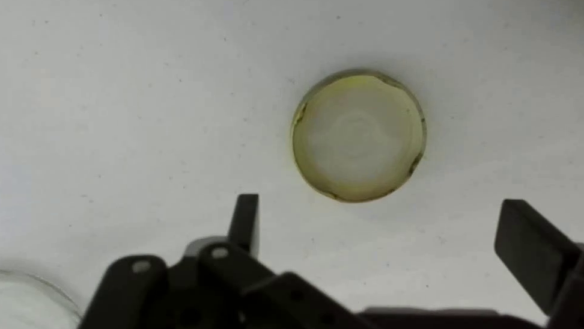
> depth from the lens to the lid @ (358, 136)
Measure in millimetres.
It's roughly 223 millimetres from the lens.
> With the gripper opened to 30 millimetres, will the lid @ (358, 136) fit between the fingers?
No
